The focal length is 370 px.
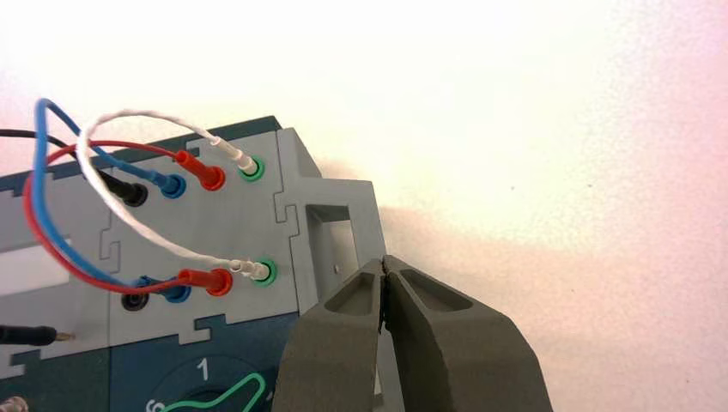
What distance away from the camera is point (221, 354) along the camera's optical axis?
0.174 metres

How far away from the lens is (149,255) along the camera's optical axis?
0.193 meters

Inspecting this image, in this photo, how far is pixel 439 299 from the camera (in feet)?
0.320

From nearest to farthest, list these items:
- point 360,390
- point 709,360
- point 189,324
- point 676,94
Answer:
point 360,390, point 189,324, point 709,360, point 676,94

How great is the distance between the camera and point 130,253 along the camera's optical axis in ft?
0.638

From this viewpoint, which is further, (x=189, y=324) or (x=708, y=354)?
(x=708, y=354)

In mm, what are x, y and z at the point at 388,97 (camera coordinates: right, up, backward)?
(25, 91, -298)

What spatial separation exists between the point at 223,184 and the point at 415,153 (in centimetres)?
14.7

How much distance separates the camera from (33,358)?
184 mm

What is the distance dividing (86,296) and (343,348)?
185 millimetres

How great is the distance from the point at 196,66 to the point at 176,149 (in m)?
0.158

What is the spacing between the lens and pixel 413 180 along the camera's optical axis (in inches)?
10.89

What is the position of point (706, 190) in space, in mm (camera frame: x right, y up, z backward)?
(242, 13, -251)

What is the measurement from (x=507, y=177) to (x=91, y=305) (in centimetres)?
27.3

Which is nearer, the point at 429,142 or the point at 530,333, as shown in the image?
the point at 530,333

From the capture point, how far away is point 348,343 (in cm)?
7.4

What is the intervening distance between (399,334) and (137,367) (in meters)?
0.142

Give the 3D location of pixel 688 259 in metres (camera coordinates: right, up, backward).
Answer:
(0.219, -0.034, -0.241)

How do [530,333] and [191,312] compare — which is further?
[530,333]

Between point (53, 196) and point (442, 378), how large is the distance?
0.789 ft

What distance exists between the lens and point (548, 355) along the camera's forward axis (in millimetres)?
234

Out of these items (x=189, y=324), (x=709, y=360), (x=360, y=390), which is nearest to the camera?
(x=360, y=390)

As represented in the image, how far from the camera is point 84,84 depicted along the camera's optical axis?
0.338 m
